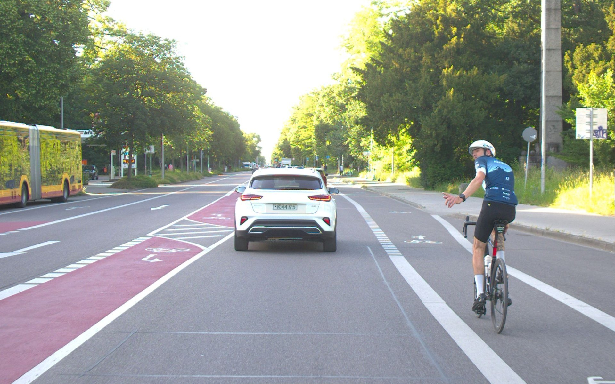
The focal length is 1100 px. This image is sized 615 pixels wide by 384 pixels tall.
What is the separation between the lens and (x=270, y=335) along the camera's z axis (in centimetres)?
1014

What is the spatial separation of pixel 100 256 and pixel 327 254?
4.05 meters

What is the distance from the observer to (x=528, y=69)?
203 ft

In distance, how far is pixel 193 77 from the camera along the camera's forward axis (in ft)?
258

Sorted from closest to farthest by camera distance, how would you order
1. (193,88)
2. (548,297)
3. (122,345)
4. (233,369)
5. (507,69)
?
(233,369)
(122,345)
(548,297)
(507,69)
(193,88)

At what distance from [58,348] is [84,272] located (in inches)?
259

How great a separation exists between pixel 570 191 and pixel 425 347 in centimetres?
3144

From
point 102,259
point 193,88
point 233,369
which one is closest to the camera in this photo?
point 233,369

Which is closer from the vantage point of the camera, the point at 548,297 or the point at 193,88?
the point at 548,297

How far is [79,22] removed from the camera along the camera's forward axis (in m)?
54.4

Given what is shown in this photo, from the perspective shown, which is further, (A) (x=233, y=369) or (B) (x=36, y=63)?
(B) (x=36, y=63)

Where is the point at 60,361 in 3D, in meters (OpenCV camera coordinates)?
(-1.91, 1.34, 8.55)

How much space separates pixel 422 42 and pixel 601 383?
56.8 metres

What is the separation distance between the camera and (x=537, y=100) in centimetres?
6308

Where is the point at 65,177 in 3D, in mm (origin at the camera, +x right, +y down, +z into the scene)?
(-10268, -458, 46949)

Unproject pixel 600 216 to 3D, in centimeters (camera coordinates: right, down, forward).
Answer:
(896, 86, 3336)

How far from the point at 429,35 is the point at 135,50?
2406 centimetres

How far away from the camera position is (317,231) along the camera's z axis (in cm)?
1819

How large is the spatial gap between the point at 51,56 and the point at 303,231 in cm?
3891

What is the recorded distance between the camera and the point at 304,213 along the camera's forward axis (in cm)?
1823

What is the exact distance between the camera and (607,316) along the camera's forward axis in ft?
37.9

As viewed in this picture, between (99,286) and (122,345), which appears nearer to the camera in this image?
(122,345)

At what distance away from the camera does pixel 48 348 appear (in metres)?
9.19
